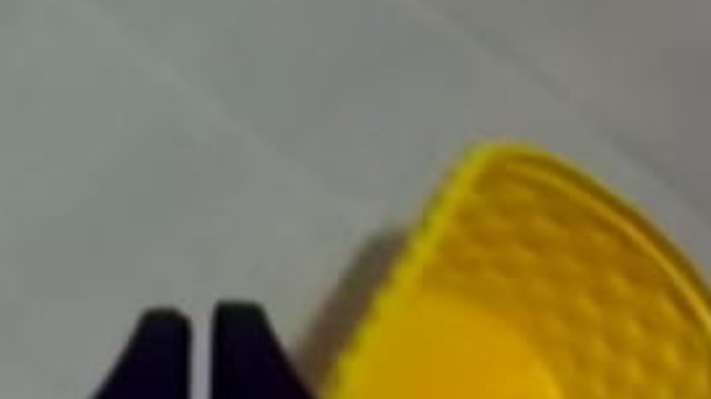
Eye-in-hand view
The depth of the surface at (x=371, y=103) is 22 inches.
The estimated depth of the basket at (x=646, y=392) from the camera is 18 inches.
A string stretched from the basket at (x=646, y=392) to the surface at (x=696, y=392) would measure 1 inch.
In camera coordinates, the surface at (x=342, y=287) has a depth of 19 inches.
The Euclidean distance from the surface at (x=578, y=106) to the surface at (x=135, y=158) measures 12 inches.
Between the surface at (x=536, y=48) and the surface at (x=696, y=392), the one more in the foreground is the surface at (x=696, y=392).
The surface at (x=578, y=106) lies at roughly 26 inches from the camera.
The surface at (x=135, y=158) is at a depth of 18 inches.
